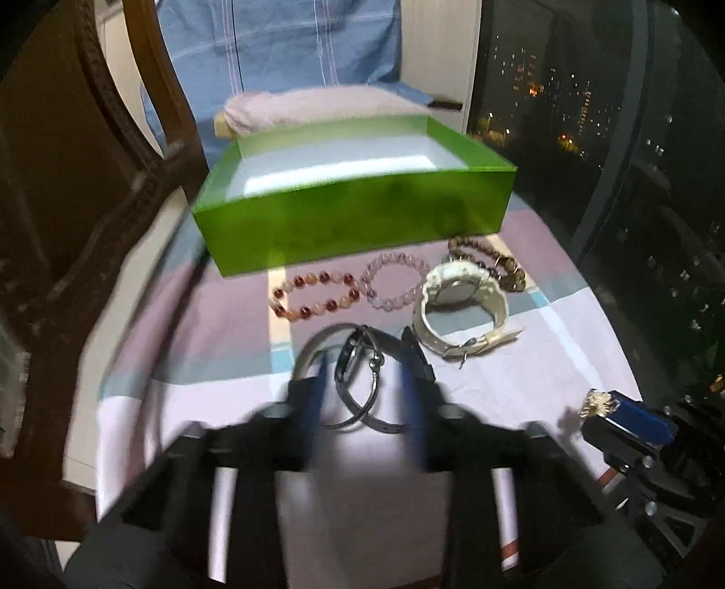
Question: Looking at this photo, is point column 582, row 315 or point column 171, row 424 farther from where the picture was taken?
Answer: Point column 582, row 315

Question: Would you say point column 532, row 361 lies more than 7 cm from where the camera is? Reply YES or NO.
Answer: YES

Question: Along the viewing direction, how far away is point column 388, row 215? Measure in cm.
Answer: 21.6 cm

